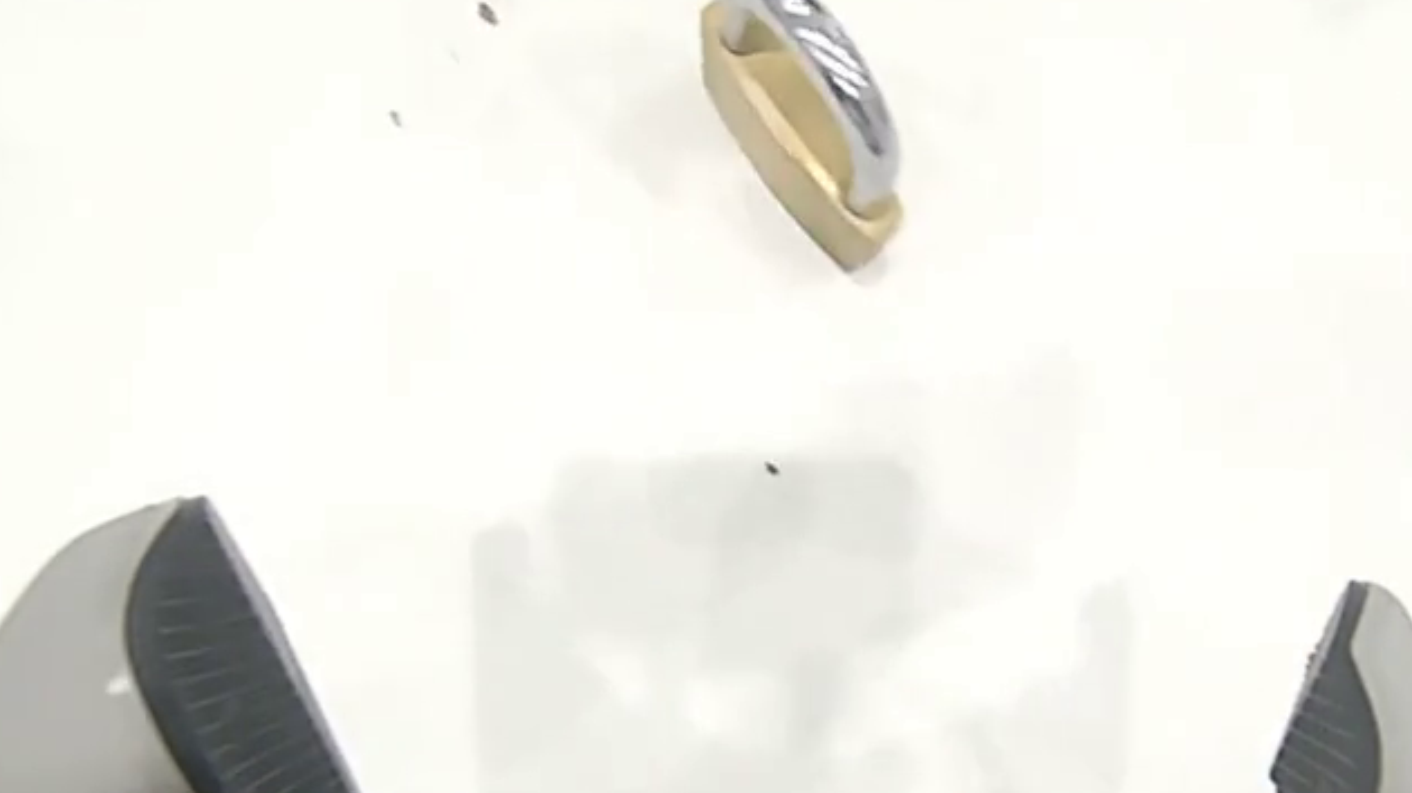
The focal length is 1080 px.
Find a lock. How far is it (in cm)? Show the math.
Position in the image: (801, 115)
Endpoints: (745, 152), (868, 70)
Size in the image = √((868 - 745)² + (152 - 70)²) = 148 px
Physical size ≈ 2.5 cm
Depth = focal length × physical size / size in the image = 1080 × 2.5 / 148 = 18.2 cm
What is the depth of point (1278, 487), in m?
0.217
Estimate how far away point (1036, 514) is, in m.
0.214
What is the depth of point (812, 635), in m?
0.214
